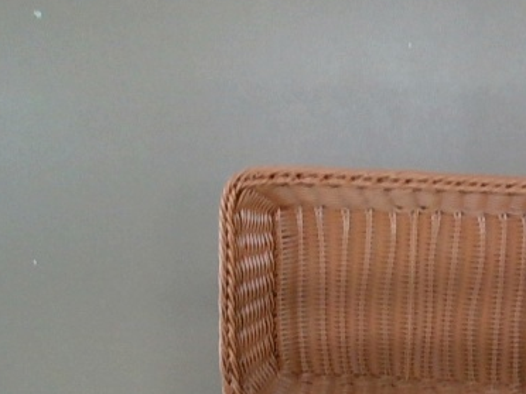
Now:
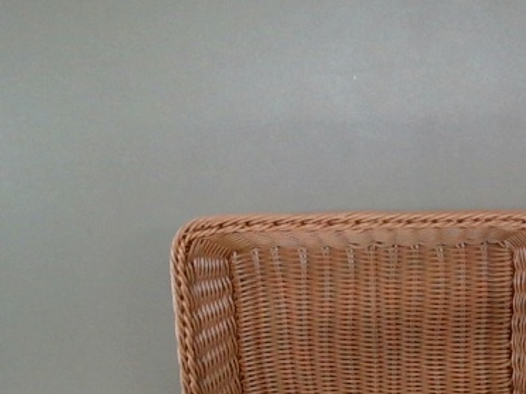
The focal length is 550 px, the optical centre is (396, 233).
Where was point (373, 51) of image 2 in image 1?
[430, 20]
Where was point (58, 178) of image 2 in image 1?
[111, 126]
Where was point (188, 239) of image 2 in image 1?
[239, 188]
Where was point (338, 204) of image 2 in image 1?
[387, 164]
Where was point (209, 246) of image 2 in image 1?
[257, 199]
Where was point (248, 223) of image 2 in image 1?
[299, 176]
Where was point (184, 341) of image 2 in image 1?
[226, 289]
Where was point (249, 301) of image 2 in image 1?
[289, 259]
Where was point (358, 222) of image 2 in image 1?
[408, 181]
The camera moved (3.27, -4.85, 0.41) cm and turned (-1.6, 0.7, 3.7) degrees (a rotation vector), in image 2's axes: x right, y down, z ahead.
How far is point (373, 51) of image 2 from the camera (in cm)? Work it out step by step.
Same point in image 1: (430, 20)
Lens distortion: small
With the camera's turn undone = (430, 20) rotated by (1.6, -0.7, -3.7) degrees = (409, 1)
Shift in y = 1 - 51 = -50 px
Pixels from centre = 1 - 233 = -232 px
Depth = (focal length * move down - pixels from centre * move ahead) / shift = (550 * (-4.85) - (-232) * 0.41) / (-50) = (-2667.5 - (-95.12)) / (-50) = -2572.38 / (-50) = 51.4 cm
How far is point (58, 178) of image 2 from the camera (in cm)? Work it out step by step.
Same point in image 1: (111, 126)
Lens distortion: small
With the camera's turn undone = (111, 126) rotated by (1.6, -0.7, -3.7) degrees = (94, 128)
Shift in y = 128 - 178 = -50 px
Pixels from centre = 128 - 233 = -105 px
Depth = (focal length * move down - pixels from centre * move ahead) / shift = (550 * (-4.85) - (-105) * 0.41) / (-50) = (-2667.5 - (-43.05)) / (-50) = -2624.45 / (-50) = 52.5 cm
